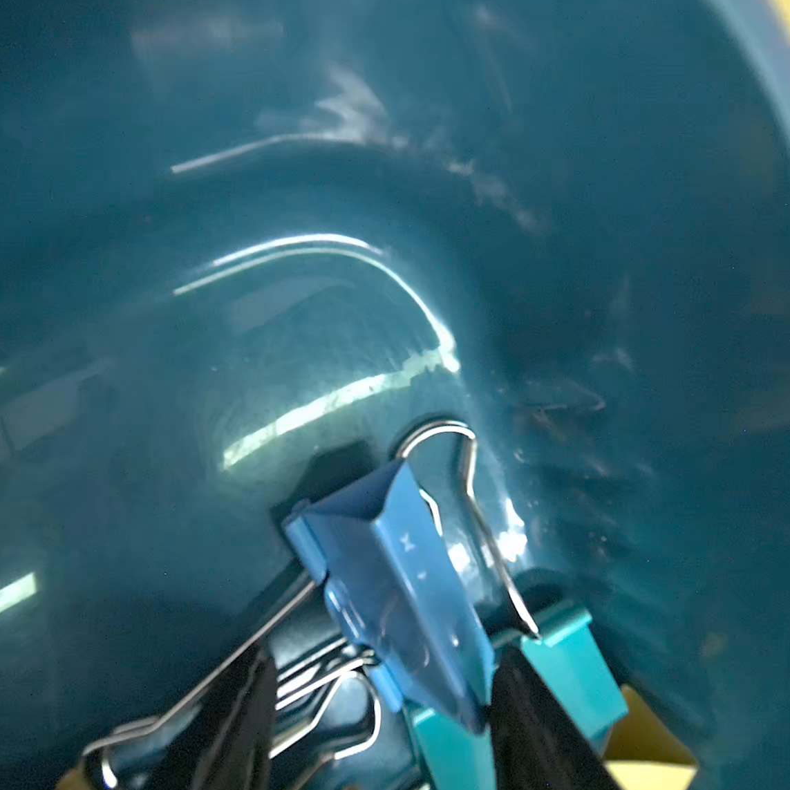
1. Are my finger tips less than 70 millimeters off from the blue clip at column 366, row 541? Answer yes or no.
yes
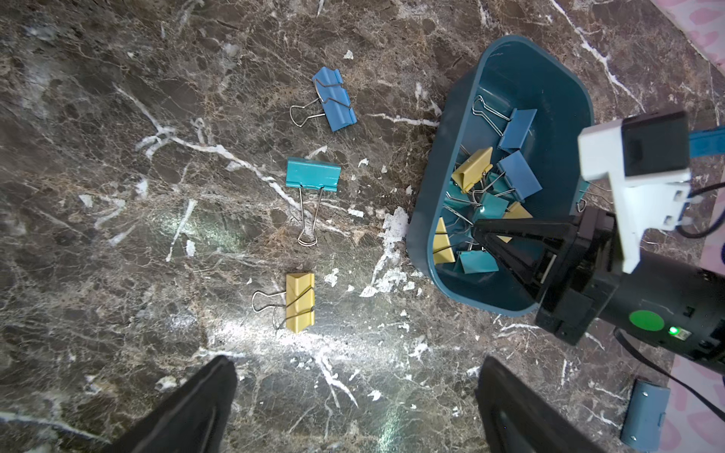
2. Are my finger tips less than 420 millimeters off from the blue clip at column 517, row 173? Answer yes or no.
yes
